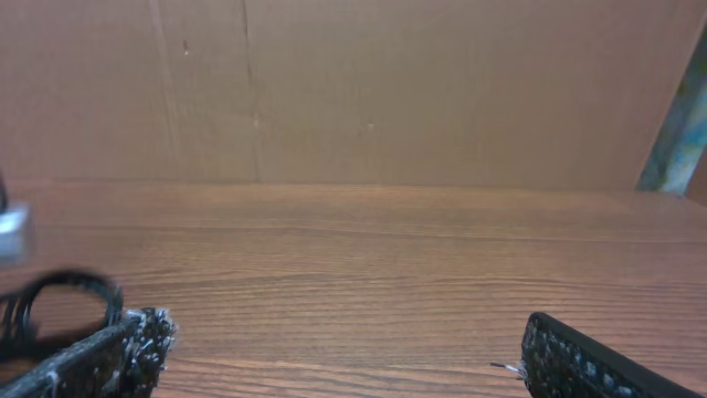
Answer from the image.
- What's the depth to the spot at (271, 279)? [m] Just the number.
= 0.401
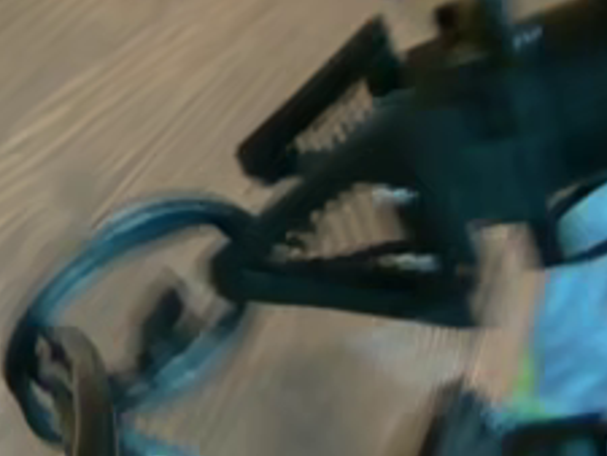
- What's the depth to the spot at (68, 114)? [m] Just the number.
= 0.611
